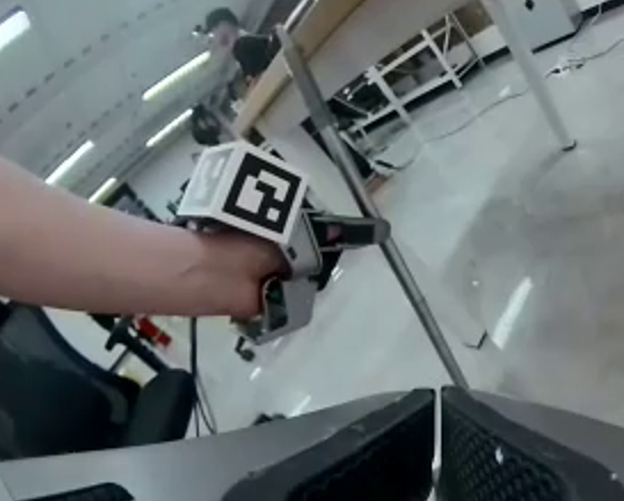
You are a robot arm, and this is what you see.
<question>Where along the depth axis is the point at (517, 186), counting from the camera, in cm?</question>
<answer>approximately 113 centimetres</answer>
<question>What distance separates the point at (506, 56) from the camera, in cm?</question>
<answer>approximately 277 centimetres</answer>
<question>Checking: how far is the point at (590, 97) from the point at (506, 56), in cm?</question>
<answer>approximately 216 centimetres</answer>
